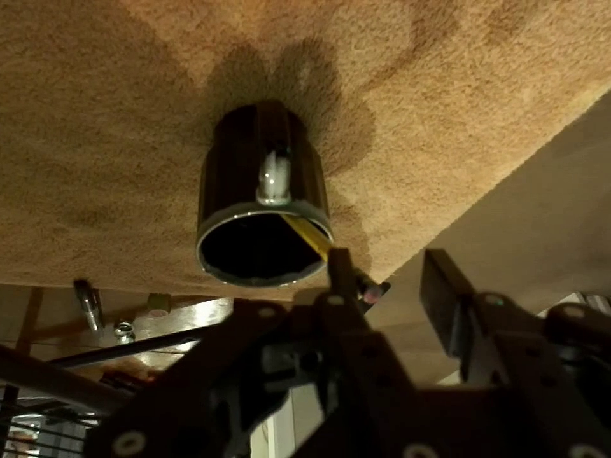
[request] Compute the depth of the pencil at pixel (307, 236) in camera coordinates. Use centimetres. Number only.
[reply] 24
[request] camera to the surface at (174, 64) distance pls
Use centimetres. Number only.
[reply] 24
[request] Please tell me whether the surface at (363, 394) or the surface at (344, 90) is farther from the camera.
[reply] surface at (344, 90)
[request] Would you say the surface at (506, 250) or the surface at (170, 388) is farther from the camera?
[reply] surface at (506, 250)
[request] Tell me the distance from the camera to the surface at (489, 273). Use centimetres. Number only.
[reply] 203
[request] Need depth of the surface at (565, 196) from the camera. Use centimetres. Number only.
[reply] 163
